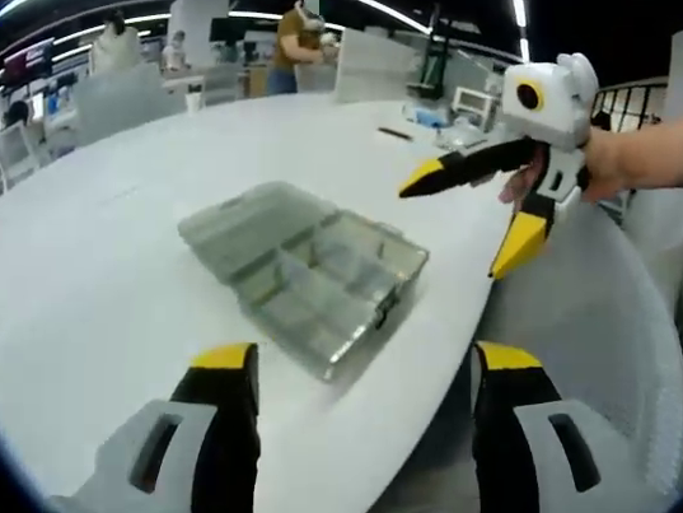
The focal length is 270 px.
which is nearer, the point at (364, 66) or the point at (146, 162)
Reply in plain English.

The point at (146, 162), it seems.

which is nearer, the point at (310, 82) or the point at (220, 402)
Reply in plain English.

The point at (220, 402), it seems.

which is nearer, the point at (337, 82) or the point at (398, 304)
Reply in plain English.

The point at (398, 304), it seems.

If you stretched a string from the point at (310, 82) straight to the point at (364, 66), how long would it be? Reply in plain English.

It's about 38.4 cm.

How far from the camera would you say the point at (433, 349) is? Reply in plain English.

23.5 cm from the camera.

Find the real distance, not the image one, between the point at (220, 402) and the point at (398, 304). Reply in plain English.

Roughly 22.4 cm.

The point at (337, 82) to the point at (146, 162), how far? Reply in plain English.

Straight line: 89.3 cm.

